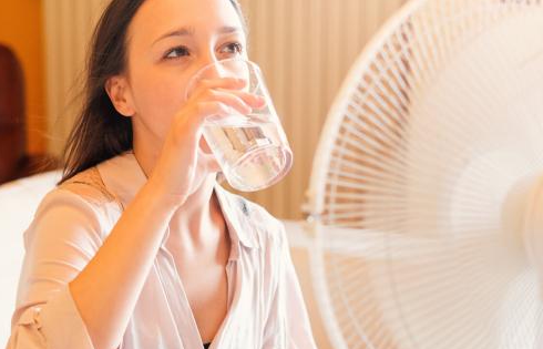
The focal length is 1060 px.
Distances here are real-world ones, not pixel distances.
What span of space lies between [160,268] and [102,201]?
0.33 feet

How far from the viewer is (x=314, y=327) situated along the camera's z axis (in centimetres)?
215

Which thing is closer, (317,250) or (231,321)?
(317,250)

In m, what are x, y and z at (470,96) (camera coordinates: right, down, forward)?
(0.15, -0.06, 0.80)

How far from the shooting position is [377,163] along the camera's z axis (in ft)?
2.61

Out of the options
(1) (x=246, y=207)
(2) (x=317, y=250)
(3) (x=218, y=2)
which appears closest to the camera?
(2) (x=317, y=250)

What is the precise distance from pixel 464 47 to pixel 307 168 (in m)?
2.53

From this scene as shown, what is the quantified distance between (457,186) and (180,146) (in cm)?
25

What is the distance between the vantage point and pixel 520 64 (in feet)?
2.65

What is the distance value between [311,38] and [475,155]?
2470 mm

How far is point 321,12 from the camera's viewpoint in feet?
10.5

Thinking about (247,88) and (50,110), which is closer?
(247,88)

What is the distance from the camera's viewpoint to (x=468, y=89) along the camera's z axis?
801 mm

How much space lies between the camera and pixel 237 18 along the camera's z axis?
1208 millimetres

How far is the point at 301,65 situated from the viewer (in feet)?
10.7

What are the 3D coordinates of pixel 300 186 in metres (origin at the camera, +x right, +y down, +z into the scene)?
(0.09, 0.04, 3.37)

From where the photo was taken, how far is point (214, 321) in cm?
128

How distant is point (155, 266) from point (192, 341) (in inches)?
3.8

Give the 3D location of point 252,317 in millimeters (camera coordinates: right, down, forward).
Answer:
(-24, 178, 1323)

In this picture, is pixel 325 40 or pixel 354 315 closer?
pixel 354 315

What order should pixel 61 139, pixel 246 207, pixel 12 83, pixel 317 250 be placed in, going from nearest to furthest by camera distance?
pixel 317 250
pixel 246 207
pixel 12 83
pixel 61 139

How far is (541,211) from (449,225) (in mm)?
75

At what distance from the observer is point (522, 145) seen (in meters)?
0.80
